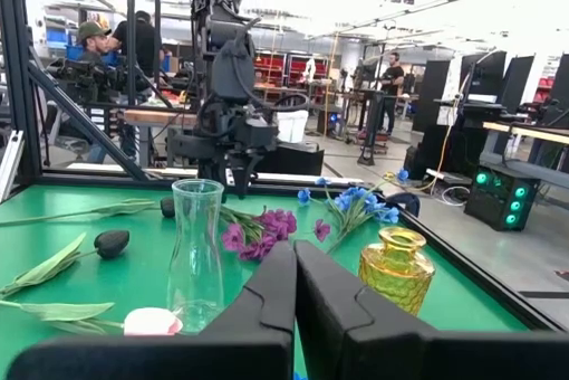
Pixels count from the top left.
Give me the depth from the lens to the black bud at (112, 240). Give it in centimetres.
46.0 cm.
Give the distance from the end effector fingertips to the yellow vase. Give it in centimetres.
28.1 cm.
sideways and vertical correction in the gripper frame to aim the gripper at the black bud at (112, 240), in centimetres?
18.9 cm left, 15.7 cm down.
